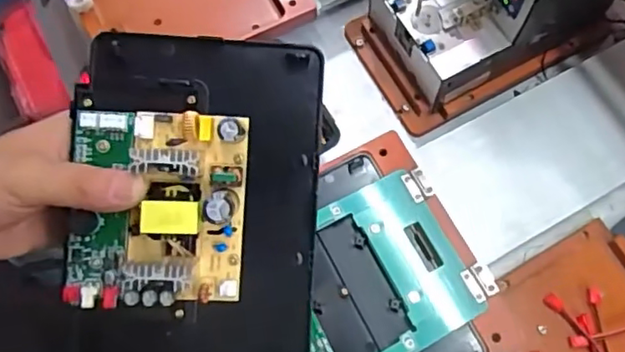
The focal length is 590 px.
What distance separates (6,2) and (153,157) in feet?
3.673

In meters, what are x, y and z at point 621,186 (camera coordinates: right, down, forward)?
(0.293, 0.010, 0.544)

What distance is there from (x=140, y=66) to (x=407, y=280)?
0.257 metres

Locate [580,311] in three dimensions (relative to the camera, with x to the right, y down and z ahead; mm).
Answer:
(229, 114, 500)

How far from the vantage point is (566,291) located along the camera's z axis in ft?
1.663

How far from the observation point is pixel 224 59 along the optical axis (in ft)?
1.101

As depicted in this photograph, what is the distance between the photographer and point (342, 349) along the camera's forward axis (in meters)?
0.453

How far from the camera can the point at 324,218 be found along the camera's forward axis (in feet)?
1.569

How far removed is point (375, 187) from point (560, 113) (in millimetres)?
202

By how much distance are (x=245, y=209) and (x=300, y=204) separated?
31 mm

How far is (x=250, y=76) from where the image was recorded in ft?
1.104

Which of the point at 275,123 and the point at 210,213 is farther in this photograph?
the point at 275,123

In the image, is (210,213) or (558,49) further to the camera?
(558,49)

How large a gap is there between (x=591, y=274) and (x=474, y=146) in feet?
0.490

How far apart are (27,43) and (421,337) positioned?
3.306ft

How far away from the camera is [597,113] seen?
540mm

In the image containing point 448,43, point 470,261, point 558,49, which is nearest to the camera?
point 470,261

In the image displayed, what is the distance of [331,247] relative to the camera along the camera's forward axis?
0.480 m

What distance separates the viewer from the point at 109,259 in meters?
0.329

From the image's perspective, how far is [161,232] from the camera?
311 mm

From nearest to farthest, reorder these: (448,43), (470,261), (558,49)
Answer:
(470,261), (448,43), (558,49)

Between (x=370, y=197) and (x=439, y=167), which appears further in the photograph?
(x=439, y=167)

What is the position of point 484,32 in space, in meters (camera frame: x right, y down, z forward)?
(0.155, -0.129, 0.514)
